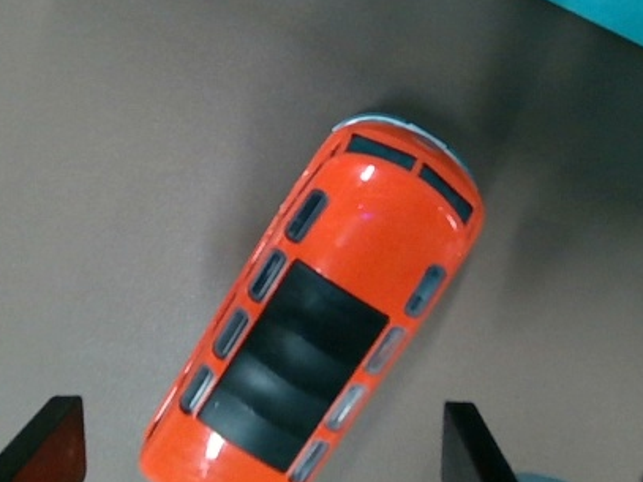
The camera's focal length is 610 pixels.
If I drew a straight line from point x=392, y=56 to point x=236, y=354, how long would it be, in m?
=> 0.105
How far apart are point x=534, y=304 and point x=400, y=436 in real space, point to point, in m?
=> 0.064
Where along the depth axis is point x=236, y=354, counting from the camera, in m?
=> 0.157
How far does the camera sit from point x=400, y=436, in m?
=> 0.215
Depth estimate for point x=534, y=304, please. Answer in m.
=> 0.202
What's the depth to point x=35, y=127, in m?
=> 0.211
